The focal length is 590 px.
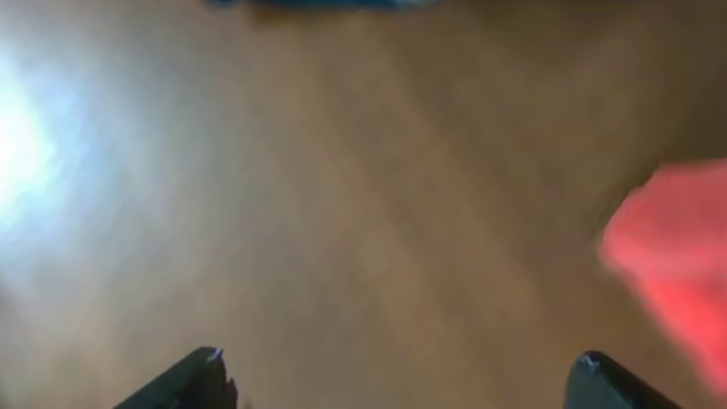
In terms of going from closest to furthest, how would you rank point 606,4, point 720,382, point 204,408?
point 204,408 → point 720,382 → point 606,4

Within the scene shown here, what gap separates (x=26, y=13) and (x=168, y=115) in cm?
13.5

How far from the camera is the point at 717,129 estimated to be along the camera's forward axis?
320 mm

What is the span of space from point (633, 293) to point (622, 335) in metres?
0.023

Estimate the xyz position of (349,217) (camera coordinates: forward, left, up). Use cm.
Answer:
(34.3, 0.7, -0.7)

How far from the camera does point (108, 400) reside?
34.3 centimetres

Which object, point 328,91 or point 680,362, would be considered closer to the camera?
point 680,362

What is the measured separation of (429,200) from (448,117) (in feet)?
0.170

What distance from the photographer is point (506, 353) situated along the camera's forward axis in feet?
1.033

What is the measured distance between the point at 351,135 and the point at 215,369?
26.9 cm

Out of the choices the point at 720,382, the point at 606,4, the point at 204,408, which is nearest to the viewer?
the point at 204,408

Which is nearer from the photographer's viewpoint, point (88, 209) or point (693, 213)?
point (693, 213)

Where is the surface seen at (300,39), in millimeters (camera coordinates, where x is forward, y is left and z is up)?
(371, 39, 105)

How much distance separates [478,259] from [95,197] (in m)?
0.234

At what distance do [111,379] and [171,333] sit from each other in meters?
0.041

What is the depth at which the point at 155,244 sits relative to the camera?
35.8 cm

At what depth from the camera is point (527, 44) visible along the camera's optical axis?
348 millimetres

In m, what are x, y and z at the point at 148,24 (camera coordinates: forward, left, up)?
(0.390, 0.142, 0.119)

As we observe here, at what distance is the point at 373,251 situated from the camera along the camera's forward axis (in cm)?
33.7

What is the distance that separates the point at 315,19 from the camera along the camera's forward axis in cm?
37.2

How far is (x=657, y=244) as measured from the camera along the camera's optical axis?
308mm

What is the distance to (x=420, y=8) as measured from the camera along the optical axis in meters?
0.364

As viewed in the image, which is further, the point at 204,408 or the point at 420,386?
the point at 420,386
